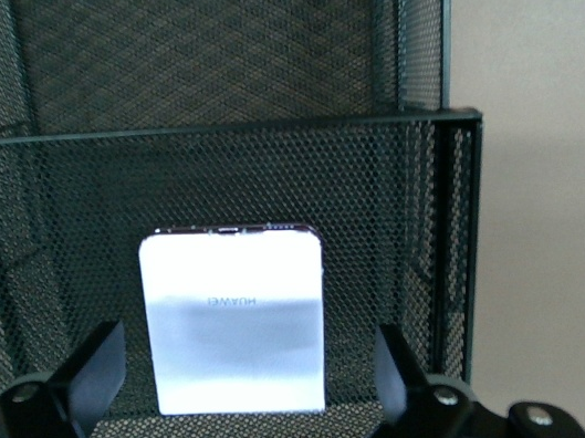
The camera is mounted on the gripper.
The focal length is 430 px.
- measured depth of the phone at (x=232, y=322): 17.9 cm
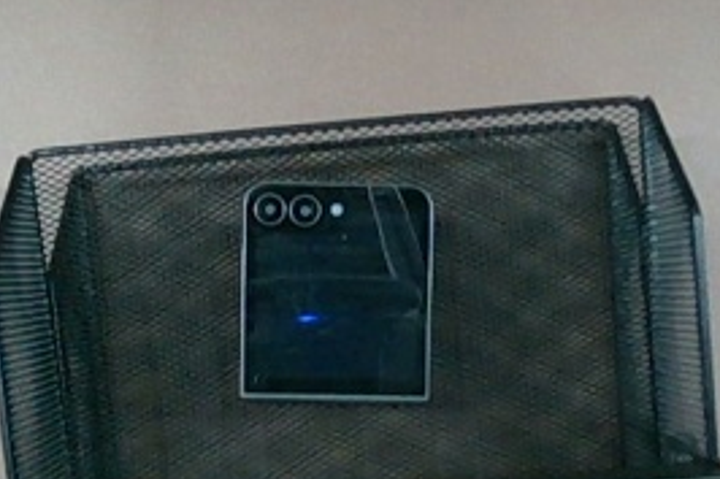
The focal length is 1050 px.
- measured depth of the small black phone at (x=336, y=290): 39.8 cm
